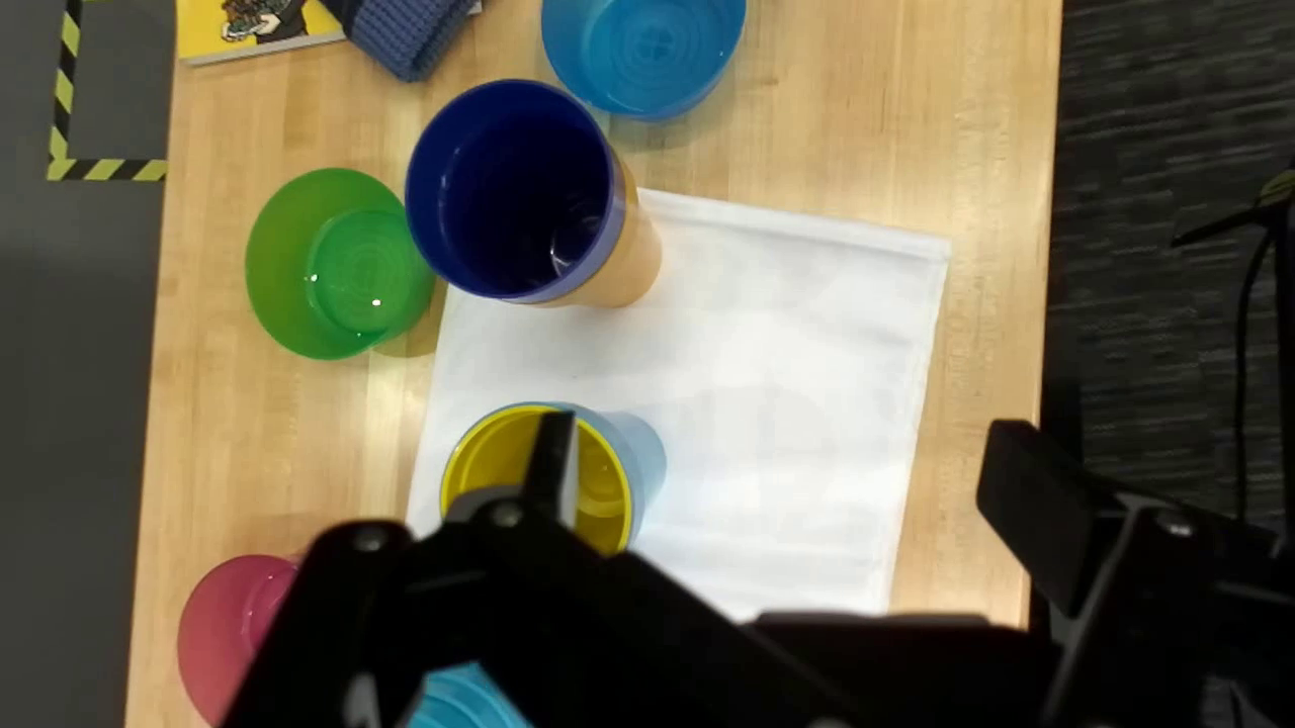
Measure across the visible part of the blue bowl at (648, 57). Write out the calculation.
Actual size ≈ 11.0 cm
Opposite edges: (548, 61), (729, 61)
Apparent size = 729 - 548 = 181 px
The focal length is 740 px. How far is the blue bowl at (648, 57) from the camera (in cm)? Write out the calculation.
Distance from the camera = focal length · actual size / apparent size = 740 · 11.0 / 181 = 45.0 cm
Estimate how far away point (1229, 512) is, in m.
1.265
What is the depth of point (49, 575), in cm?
177.5
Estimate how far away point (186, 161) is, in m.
0.554
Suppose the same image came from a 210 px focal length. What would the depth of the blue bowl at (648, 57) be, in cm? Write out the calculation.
Distance from the camera = focal length · actual size / apparent size = 210 · 11.0 / 181 = 12.8 cm
